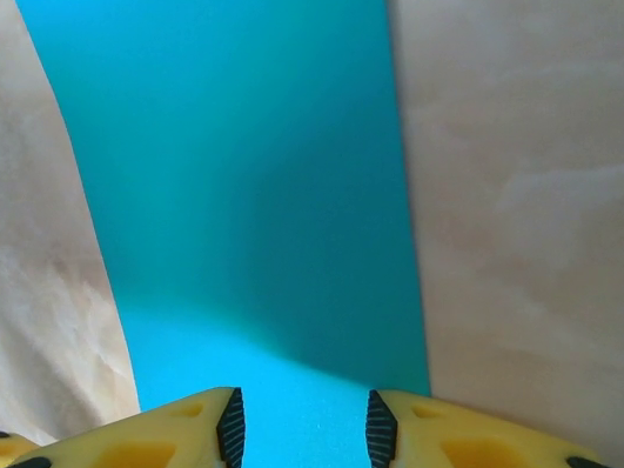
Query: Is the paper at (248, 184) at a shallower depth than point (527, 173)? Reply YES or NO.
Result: NO
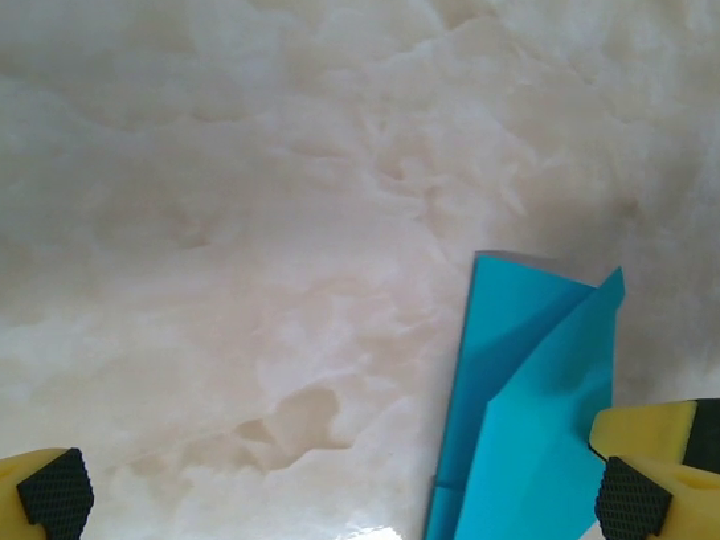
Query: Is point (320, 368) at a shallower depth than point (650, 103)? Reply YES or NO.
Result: YES
